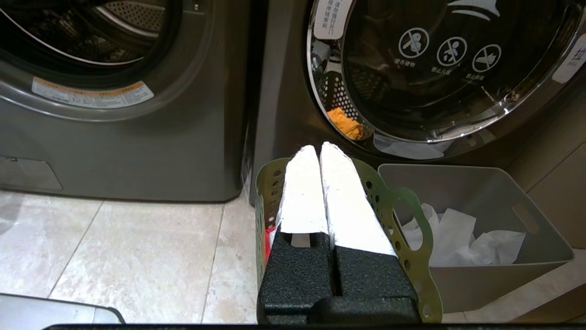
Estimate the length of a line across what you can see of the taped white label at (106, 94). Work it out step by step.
Physical size ≈ 25.1 cm
Endpoints: (32, 91), (153, 96)
Size in pixels = sqrt((153 - 32)^2 + (96 - 91)^2) = 121 px
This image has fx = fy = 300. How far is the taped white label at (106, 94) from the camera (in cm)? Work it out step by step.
Depth = focal length * physical size / size in pixels = 300 * 25.1 / 121 = 62.2 cm
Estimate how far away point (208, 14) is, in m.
0.55
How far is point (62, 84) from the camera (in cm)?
62.3
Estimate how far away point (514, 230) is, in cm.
71.4
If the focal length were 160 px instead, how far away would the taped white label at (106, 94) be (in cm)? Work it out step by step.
Depth = focal length * physical size / size in pixels = 160 * 25.1 / 121 = 33.2 cm
